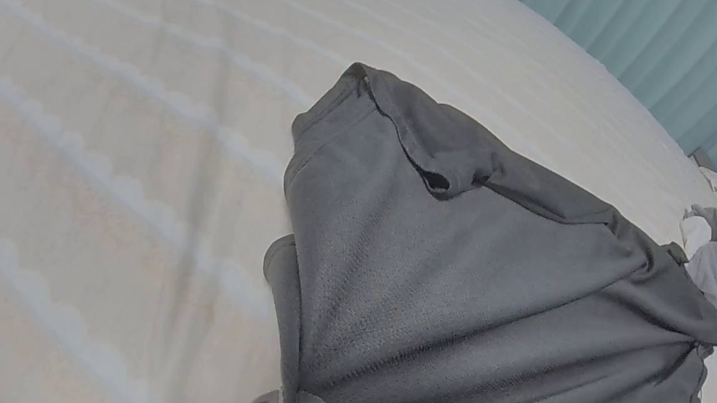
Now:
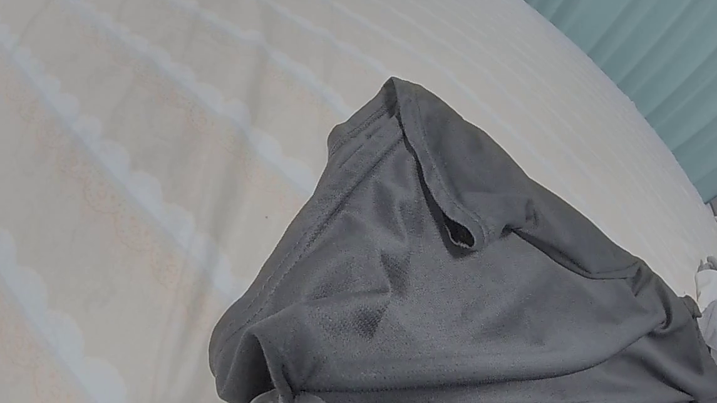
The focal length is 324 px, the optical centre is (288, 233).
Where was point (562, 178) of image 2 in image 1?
[525, 141]
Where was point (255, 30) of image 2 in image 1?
[217, 37]
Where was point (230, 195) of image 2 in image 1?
[205, 187]
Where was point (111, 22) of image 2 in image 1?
[83, 45]
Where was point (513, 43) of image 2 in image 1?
[471, 20]
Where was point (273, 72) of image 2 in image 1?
[236, 74]
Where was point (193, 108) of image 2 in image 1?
[165, 114]
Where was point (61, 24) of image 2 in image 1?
[36, 51]
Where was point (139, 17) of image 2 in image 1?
[109, 38]
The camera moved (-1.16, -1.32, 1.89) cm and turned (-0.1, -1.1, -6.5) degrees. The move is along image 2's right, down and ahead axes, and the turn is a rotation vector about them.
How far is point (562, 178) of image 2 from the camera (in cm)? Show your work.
Same point in image 1: (525, 141)
Lens distortion: too large to triangulate
Depth by eye: about 27.8 cm
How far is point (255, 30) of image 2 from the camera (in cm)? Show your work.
Same point in image 1: (217, 37)
Lens distortion: too large to triangulate
Depth by eye: about 25.6 cm
